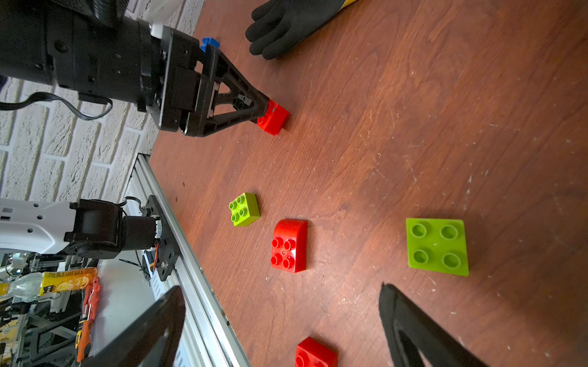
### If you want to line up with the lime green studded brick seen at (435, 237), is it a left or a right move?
right

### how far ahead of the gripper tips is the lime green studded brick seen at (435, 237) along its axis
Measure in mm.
42

